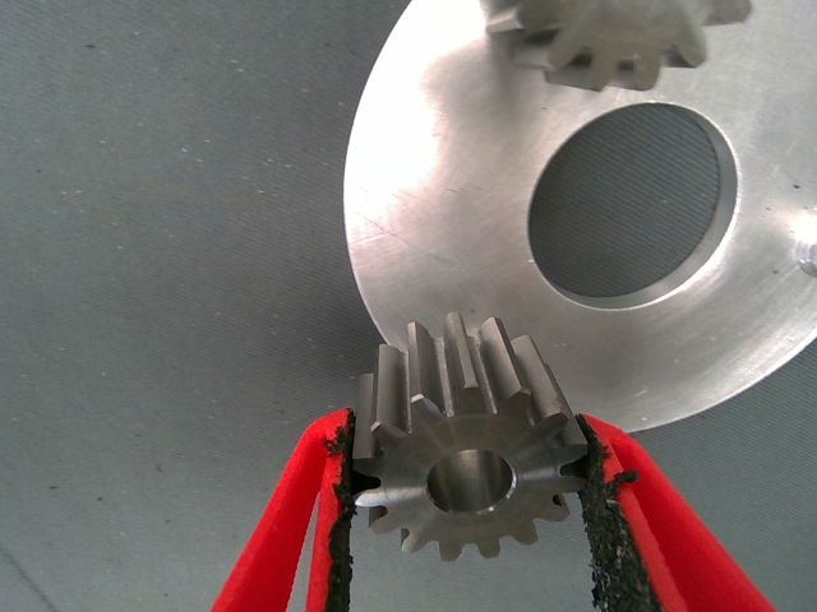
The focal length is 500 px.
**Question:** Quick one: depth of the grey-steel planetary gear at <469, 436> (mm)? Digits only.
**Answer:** 81

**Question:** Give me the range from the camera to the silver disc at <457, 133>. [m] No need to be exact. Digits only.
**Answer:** 0.11

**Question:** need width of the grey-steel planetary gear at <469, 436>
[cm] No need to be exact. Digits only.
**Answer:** 4

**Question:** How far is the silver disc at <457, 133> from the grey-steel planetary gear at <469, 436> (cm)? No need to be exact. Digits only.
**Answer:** 6

